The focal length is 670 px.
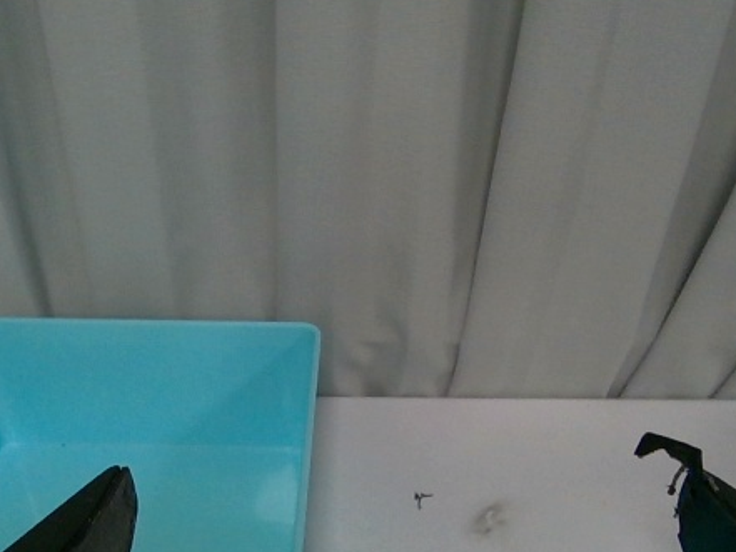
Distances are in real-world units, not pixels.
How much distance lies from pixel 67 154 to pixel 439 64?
229 mm

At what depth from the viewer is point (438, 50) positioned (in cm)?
38.6

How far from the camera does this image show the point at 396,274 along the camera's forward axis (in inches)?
18.21

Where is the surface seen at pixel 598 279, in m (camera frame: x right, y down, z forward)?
(0.159, 0.003, 0.470)

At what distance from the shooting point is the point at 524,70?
1.282 feet

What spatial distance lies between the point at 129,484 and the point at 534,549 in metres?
0.370

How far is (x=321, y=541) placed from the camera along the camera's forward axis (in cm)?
40.2

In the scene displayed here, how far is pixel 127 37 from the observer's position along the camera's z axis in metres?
0.374

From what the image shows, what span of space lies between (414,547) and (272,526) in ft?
0.295

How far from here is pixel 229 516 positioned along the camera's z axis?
0.413 meters

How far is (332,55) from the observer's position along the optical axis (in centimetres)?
38.0

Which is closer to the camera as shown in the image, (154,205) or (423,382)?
(154,205)

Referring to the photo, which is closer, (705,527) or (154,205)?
(705,527)

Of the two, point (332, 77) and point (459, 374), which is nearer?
point (332, 77)

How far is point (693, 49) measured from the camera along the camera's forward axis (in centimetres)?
38.9

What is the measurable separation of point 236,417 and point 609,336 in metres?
0.282

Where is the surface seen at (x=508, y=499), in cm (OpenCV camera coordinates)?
(9.5, 15.1, 44.4)
